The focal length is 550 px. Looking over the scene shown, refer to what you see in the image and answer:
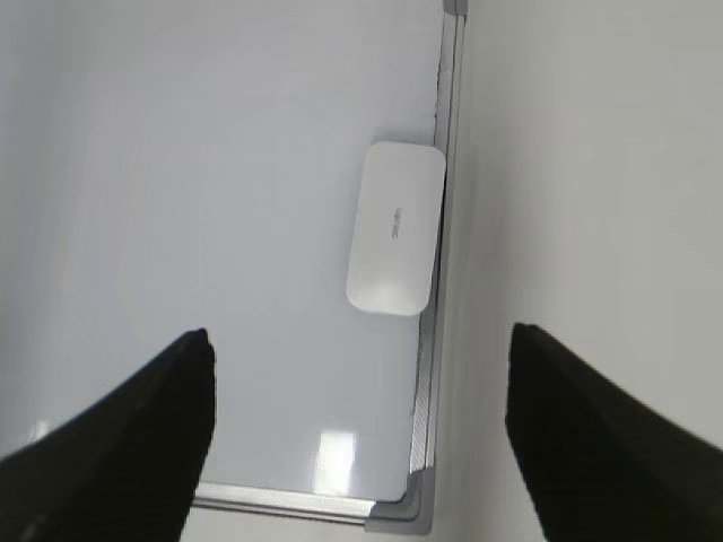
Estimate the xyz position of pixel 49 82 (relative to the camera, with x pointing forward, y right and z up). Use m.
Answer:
(0.487, -0.274, 0.146)

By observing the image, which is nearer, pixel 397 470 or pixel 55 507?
pixel 55 507

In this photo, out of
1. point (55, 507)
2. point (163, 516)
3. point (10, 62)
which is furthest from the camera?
point (10, 62)

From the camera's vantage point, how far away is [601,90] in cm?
45.9

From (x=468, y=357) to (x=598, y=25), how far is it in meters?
0.30

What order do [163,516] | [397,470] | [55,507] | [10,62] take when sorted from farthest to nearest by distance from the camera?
[10,62] > [397,470] > [163,516] > [55,507]

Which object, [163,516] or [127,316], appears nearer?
[163,516]

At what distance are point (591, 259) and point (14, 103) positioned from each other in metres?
0.50

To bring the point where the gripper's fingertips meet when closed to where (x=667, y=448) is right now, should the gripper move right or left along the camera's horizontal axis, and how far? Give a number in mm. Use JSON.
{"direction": "right", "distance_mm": 42}

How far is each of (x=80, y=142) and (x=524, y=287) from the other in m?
0.39

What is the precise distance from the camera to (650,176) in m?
0.45

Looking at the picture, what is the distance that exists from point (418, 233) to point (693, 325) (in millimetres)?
218

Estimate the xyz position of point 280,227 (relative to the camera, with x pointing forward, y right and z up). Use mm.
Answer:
(453, -68, 19)

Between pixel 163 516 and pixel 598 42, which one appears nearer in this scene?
pixel 163 516

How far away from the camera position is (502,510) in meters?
0.41

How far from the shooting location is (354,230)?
0.44 metres

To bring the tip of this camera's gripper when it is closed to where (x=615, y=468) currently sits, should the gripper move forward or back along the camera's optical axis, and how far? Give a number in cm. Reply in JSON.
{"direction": "back", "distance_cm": 4.4}

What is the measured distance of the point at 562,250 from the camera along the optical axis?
1.441ft

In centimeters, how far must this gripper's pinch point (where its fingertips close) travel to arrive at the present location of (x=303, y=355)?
32.1

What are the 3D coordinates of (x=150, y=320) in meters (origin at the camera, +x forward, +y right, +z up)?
(0.446, -0.171, -0.056)

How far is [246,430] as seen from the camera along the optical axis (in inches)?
16.80

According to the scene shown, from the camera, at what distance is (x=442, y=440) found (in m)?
0.42

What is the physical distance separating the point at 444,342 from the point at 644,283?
0.526 feet

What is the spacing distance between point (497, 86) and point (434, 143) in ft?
0.24

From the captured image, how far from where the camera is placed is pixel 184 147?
1.541 feet

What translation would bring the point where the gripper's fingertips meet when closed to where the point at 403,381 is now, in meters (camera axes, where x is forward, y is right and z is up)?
(0.304, 0.032, -0.075)

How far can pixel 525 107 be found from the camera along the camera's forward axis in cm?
46.1
